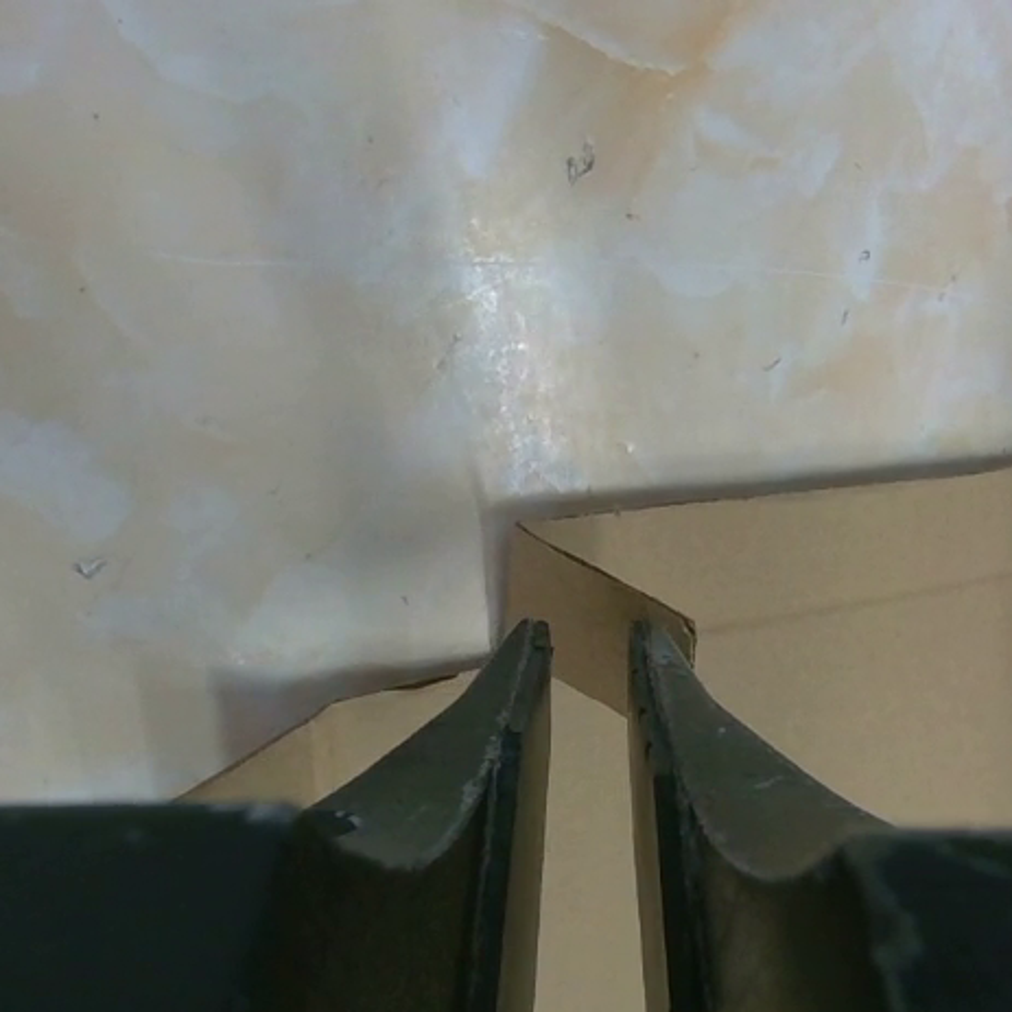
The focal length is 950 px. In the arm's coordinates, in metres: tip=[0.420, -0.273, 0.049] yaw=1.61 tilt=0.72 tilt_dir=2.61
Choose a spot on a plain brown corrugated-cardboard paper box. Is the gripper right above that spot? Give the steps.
Plain brown corrugated-cardboard paper box: pixel (962, 634)
Spot straight below the gripper: (525, 592)
Error right in the image ≈ 0.119 m
Error up in the image ≈ -0.032 m
Image right, in the arm's axes = (cos(yaw), sin(yaw)) = (cos(1.61), sin(1.61)) = (-0.039, 0.999)
Image up, in the arm's axes = (-sin(yaw), cos(yaw)) = (-0.999, -0.039)
Move = error right × image right + error up × image up = 0.119 × (-0.039, 0.999) + (-0.032) × (-0.999, -0.039) = (0.027, 0.120) m
Target = tip + move = (0.420, -0.273) + (0.027, 0.120) = (0.447, -0.153) m
Length of the move = √(0.027² + 0.120²) = 0.123 m
Lined up (within 0.02 m)? 0.123 ≥ 0.02, so no
